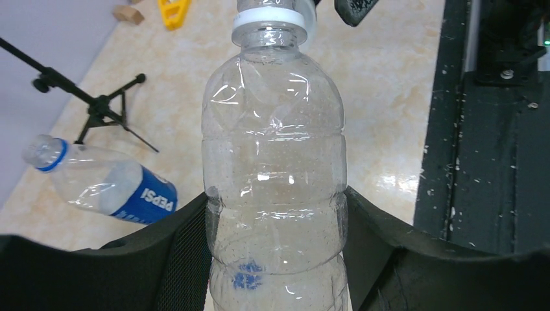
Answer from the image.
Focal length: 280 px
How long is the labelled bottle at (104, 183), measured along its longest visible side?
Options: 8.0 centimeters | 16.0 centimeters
16.0 centimeters
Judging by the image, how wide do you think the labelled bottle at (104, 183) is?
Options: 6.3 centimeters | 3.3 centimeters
6.3 centimeters
